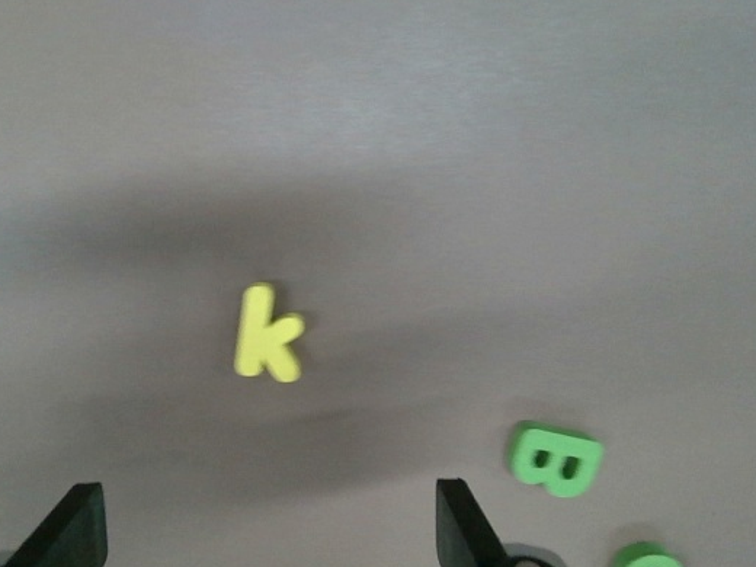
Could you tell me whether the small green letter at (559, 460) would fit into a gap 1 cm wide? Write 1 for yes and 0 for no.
0

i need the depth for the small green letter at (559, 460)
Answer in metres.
about 0.208 m

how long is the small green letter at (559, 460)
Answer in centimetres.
about 3.4 cm

